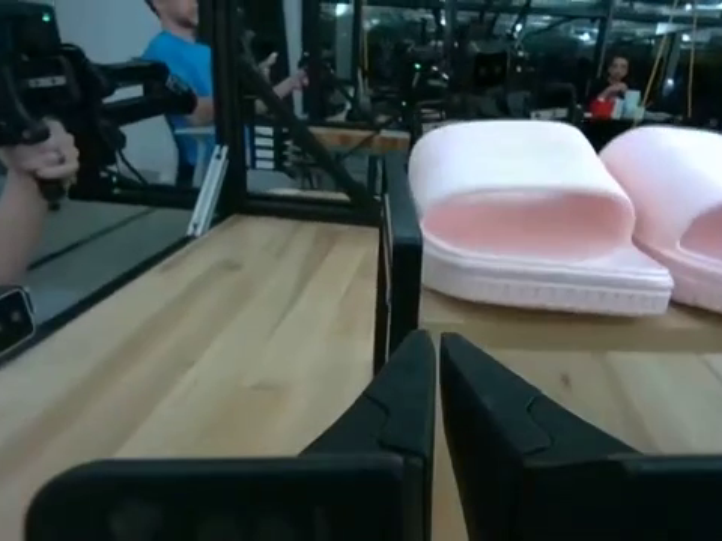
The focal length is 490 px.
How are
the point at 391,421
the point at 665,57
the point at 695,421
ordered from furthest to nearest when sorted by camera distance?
the point at 665,57 → the point at 695,421 → the point at 391,421

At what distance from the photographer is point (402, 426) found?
0.214 feet

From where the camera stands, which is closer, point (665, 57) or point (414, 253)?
point (414, 253)

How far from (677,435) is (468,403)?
36.1cm

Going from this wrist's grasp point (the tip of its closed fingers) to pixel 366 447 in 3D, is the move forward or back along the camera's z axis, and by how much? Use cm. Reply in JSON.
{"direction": "back", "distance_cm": 4.8}

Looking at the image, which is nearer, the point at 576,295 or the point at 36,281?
the point at 576,295

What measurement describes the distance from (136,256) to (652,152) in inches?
23.60

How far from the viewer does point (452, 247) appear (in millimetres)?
192

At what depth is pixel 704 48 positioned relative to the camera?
382.0cm

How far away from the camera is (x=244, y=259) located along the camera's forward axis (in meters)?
0.64

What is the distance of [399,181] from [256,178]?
74.2 centimetres

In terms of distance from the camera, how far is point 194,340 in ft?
1.50

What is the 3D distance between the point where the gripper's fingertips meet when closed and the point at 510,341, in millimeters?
84

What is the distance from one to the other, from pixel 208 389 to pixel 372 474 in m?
0.38

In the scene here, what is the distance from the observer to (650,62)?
3.88 meters

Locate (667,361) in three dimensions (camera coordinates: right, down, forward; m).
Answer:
(0.289, 0.086, 0.440)

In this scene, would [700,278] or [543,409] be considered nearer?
[543,409]

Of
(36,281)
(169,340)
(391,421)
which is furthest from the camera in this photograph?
(36,281)

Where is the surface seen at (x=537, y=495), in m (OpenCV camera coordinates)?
(0.020, 0.025, 0.053)

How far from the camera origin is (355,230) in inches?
30.11

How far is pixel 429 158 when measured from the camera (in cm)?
23.7

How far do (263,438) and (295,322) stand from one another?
0.17m

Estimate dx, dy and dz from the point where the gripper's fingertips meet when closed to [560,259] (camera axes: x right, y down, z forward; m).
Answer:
(0.062, -0.022, 0.086)

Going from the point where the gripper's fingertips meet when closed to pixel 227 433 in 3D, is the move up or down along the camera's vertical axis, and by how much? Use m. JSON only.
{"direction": "down", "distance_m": 0.095}

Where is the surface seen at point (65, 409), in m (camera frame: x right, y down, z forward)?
(-0.210, 0.099, 0.365)

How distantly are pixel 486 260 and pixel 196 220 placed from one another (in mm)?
621

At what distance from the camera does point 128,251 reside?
2.154 feet
